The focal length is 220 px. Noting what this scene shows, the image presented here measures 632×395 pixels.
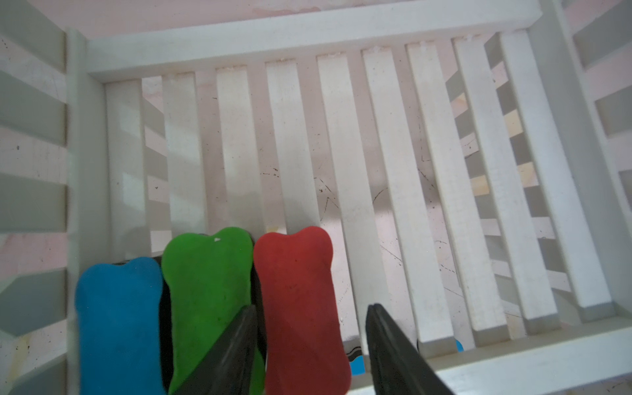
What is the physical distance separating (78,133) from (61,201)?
0.033 meters

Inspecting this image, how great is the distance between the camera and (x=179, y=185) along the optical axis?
0.124 meters

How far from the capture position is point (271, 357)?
9.5cm

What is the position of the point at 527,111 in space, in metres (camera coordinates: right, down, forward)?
(0.136, -0.048, 0.140)

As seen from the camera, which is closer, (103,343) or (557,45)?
(103,343)

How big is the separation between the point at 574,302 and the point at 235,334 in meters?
0.180

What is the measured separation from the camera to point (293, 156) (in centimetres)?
12.9

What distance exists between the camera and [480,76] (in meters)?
0.142

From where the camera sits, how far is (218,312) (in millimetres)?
97

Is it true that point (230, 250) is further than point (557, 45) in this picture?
No

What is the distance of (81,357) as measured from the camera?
0.309 ft

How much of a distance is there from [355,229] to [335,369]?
0.061 m

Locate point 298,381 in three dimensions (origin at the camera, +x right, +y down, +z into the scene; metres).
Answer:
(-0.006, 0.076, 0.095)

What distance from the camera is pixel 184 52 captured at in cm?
12.6

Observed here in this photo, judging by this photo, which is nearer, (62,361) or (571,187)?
(62,361)

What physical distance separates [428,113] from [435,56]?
38mm

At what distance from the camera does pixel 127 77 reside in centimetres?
12.8

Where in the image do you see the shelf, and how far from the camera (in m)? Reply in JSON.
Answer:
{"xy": [393, 153], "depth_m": 0.131}
